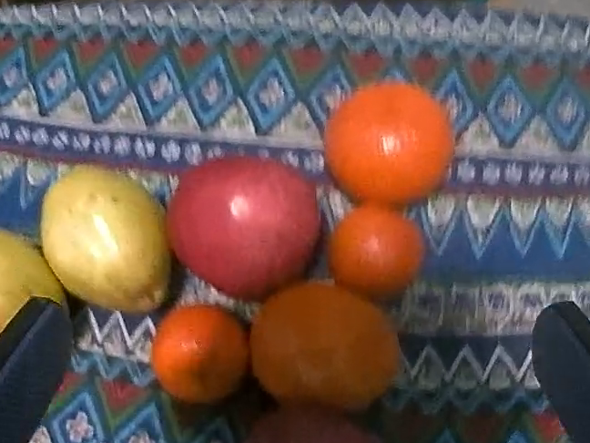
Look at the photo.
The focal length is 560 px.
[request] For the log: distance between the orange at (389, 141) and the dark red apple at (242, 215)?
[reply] About 7.9 cm
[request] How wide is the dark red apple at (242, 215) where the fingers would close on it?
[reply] About 6.7 cm
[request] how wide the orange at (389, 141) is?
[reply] About 6.4 cm
